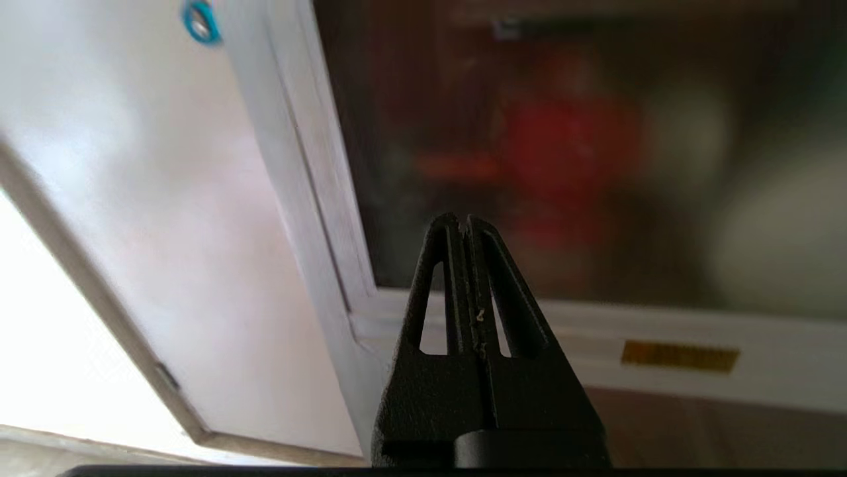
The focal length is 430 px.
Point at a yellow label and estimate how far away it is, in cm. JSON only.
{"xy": [679, 356], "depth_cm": 36.5}
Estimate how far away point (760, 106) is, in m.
0.255
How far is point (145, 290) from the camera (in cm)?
85.0
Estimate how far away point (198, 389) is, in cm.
105.6
